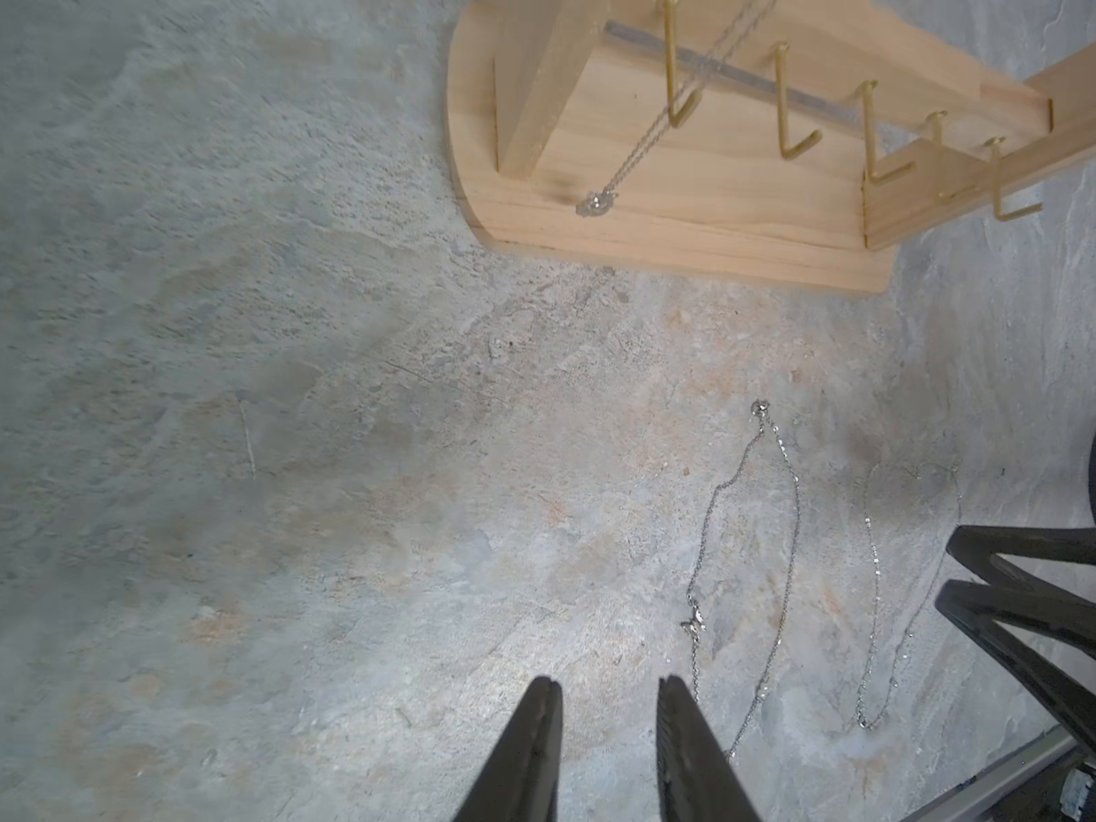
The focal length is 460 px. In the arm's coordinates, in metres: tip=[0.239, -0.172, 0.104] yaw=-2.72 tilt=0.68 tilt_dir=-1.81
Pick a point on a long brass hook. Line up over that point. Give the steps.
Long brass hook: at (936, 118)
Where the gripper would land: (504, 583)
Gap right in the picture ≈ 0.133 m
Gap up in the picture ≈ 0.159 m
Picture right, in the arm's axes = (cos(yaw), sin(yaw)) = (cos(-2.72), sin(-2.72)) = (-0.912, -0.409)
Picture up, in the arm's axes = (-sin(yaw), cos(yaw)) = (0.409, -0.912)
Move = gap right × picture right + gap up × picture up = 0.133 × (-0.912, -0.409) + 0.159 × (0.409, -0.912) = (-0.056, -0.199) m
Target = tip + move = (0.239, -0.172) + (-0.056, -0.199) = (0.183, -0.371) m
Distance to move = √((-0.056)² + (-0.199)²) = 0.207 m
Lined up before the move (within 0.02 m)? 0.207 ≥ 0.02, so no
